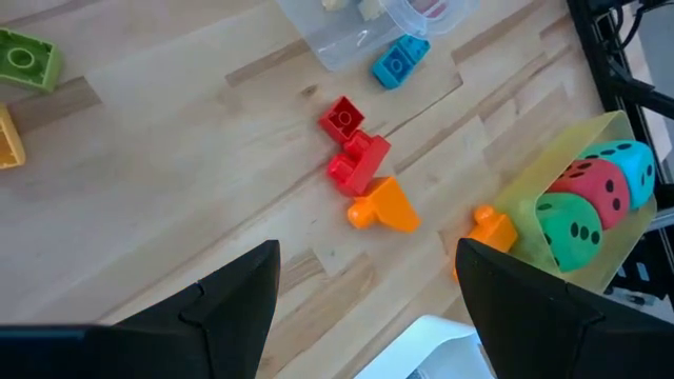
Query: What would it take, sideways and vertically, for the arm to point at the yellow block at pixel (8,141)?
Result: left 22.8 centimeters; up 1.1 centimeters
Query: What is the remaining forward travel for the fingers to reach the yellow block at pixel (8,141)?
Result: 12.2 centimeters
